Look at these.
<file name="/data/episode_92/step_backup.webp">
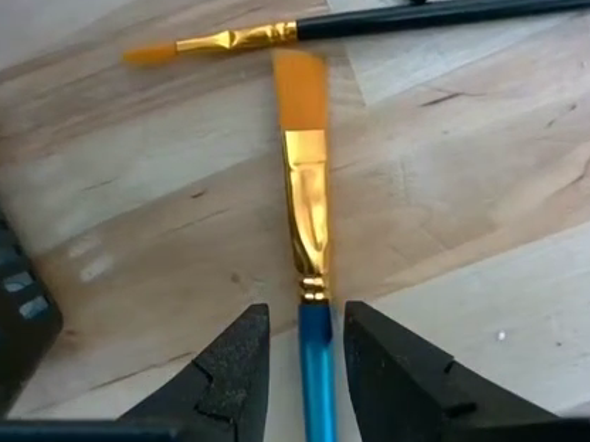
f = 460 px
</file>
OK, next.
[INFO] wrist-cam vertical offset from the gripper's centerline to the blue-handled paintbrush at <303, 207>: 0.028m up
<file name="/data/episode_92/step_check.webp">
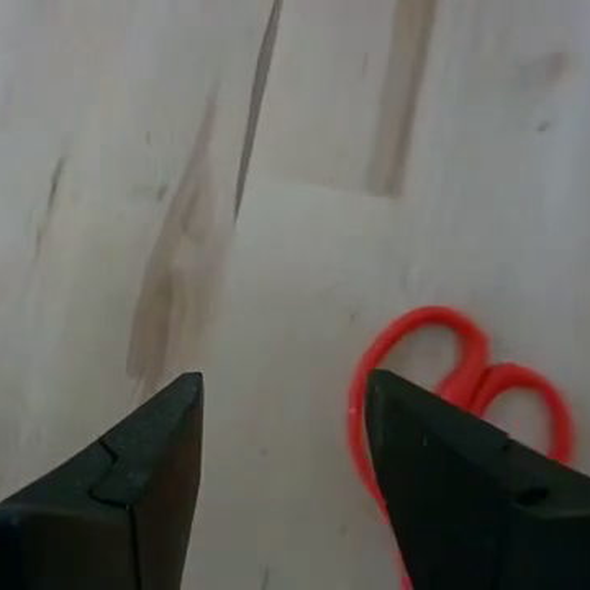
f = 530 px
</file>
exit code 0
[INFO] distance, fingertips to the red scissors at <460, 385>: 0.055m
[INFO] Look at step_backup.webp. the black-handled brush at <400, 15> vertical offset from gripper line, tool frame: 0.067m up
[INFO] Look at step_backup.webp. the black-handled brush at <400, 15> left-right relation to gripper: right
